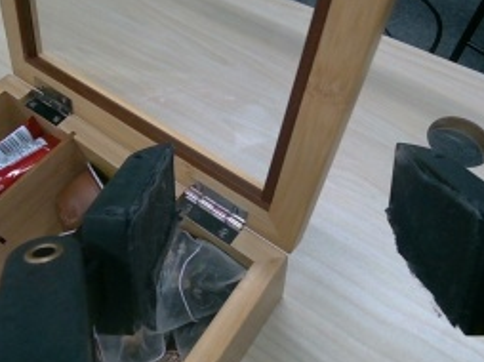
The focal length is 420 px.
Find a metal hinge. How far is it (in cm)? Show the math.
Pixel: (206, 206)
Opposite edges: (183, 193), (241, 230)
Size in pixels = √((241 - 183)² + (230 - 193)²) = 69 px
Physical size ≈ 3.8 cm
Distance = focal length × physical size / size in pixels = 420 × 3.8 / 69 = 23.1 cm
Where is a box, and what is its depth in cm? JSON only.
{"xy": [117, 113], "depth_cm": 24.3}
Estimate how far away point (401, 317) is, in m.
0.26
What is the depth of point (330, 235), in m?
0.29
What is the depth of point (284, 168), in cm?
18.5
